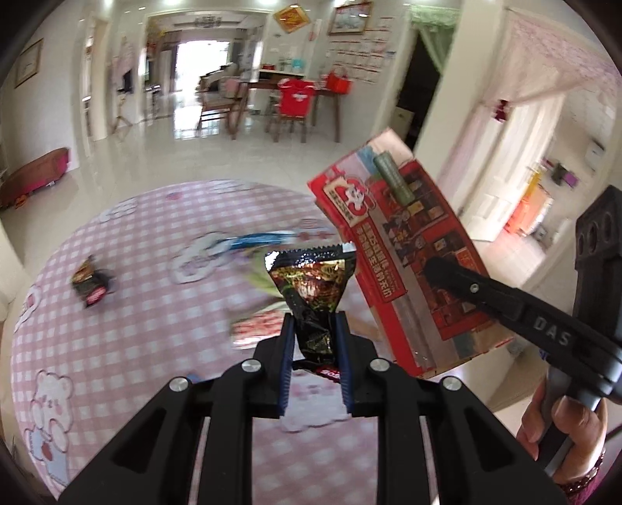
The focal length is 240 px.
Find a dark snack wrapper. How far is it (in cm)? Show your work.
Location: (310, 277)
Opposite edges: (309, 249), (322, 365)
Size in the image = √((322 - 309)² + (365 - 249)²) = 117 px
Real size ≈ 6.1 cm
Distance = focal length × real size / size in the image = 240 × 6.1 / 117 = 12.5 cm
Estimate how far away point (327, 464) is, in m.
0.129
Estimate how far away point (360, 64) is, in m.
2.167
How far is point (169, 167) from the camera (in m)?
1.742
